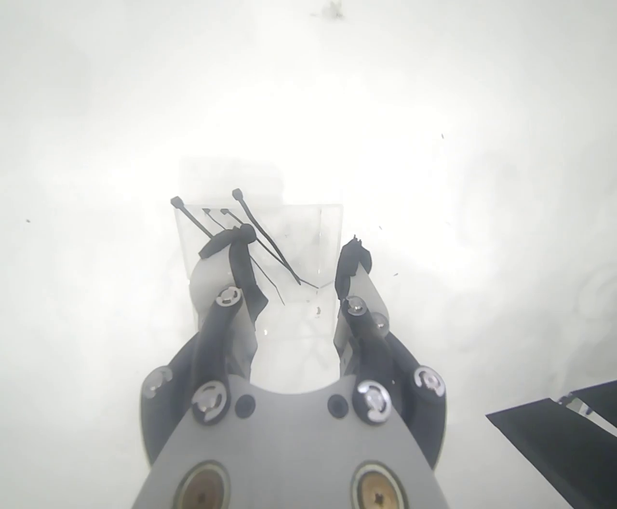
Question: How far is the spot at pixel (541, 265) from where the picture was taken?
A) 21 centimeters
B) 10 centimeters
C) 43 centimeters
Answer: A)

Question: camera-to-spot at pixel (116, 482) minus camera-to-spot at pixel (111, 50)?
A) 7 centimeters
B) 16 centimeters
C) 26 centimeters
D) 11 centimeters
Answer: D)

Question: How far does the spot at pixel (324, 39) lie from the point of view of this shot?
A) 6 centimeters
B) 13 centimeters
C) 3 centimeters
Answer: B)

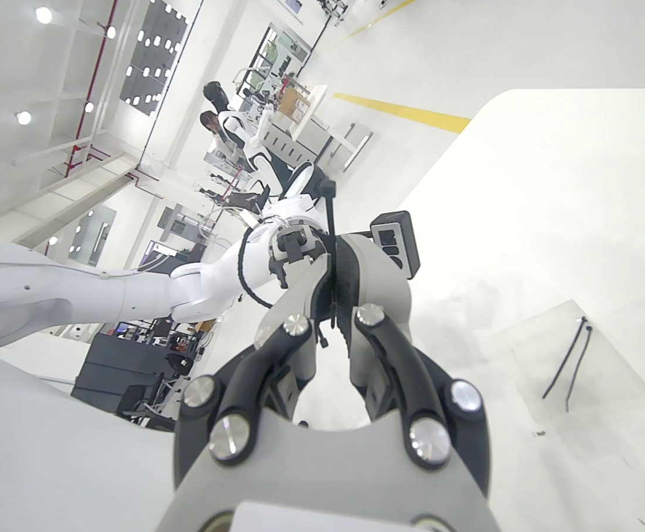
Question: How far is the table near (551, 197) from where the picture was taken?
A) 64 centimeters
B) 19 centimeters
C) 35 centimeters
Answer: C)

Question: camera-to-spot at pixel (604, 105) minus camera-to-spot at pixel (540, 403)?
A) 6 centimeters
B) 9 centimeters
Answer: A)

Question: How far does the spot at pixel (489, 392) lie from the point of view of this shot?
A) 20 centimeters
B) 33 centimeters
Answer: B)

